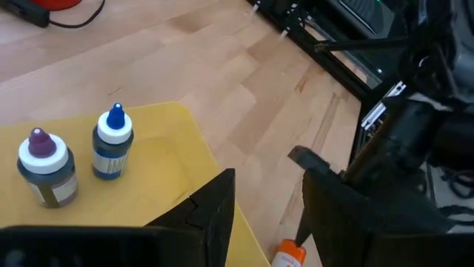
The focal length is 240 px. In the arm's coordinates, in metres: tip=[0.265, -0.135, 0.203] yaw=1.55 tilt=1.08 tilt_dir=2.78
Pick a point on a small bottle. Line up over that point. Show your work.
Small bottle: at (45, 162)
Spot straight below the gripper: (144, 252)
Offset right in the picture ~ -0.101 m
Offset up in the picture ~ 0.035 m
Picture right, in the arm's axes = (cos(yaw), sin(yaw)) = (cos(1.55), sin(1.55)) = (0.021, 1.000)
Picture up, in the arm's axes = (-sin(yaw), cos(yaw)) = (-1.000, 0.021)
Move = offset right * picture right + offset up * picture up = -0.101 * (0.021, 1.000) + 0.035 * (-1.000, 0.021) = (-0.037, -0.100) m
New position = tip + move = (0.265, -0.135) + (-0.037, -0.100) = (0.228, -0.235) m
Length of the move = sqrt((-0.037)**2 + (-0.100)**2) = 0.107 m
Lined up before moving (within 0.02 m)? 0.107 >= 0.02, so no
